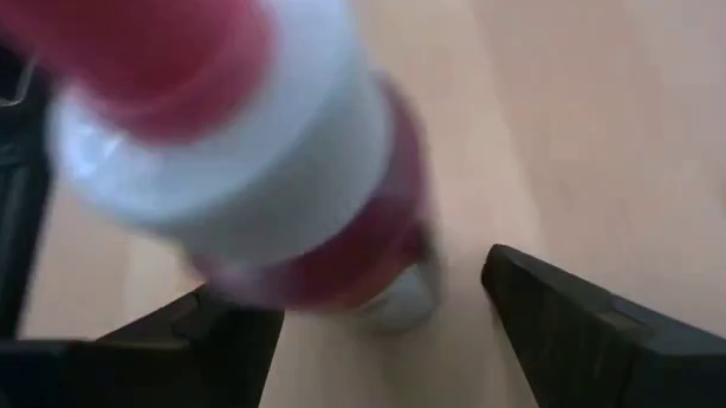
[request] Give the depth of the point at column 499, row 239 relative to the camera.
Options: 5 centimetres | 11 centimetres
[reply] 11 centimetres
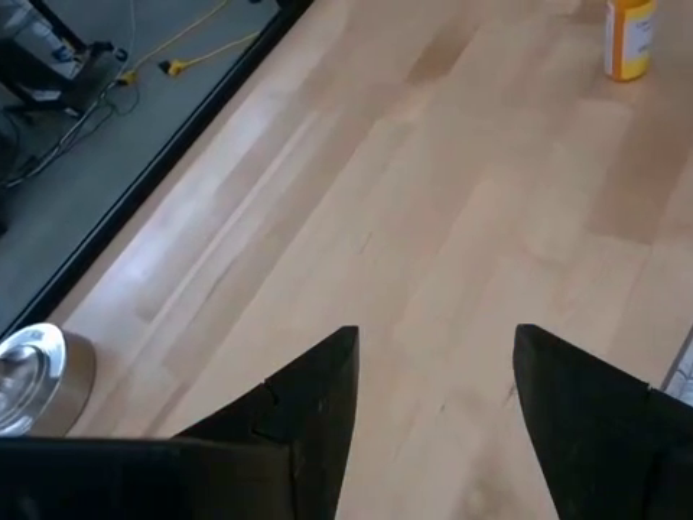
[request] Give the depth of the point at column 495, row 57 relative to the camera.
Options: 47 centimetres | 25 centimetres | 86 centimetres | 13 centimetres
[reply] 47 centimetres
